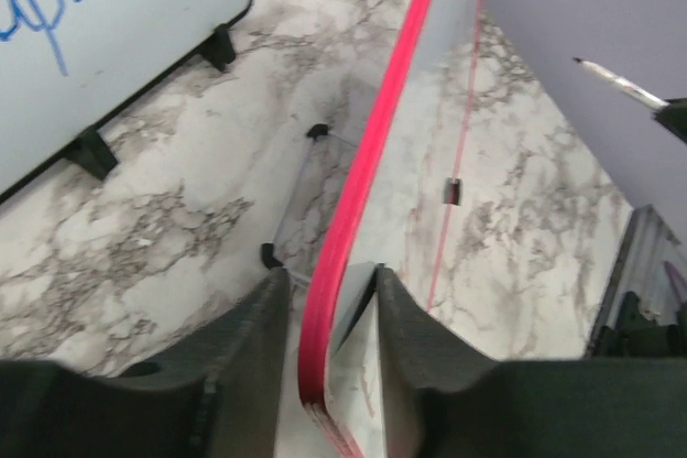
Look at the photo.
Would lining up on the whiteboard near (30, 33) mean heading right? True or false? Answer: False.
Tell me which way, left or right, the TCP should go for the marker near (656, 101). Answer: Right.
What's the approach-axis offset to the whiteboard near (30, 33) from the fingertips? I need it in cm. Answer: Approx. 16.2 centimetres.
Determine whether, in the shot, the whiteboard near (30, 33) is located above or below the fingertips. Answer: Above.
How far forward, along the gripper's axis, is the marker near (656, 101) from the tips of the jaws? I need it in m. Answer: Approx. 0.219 metres.
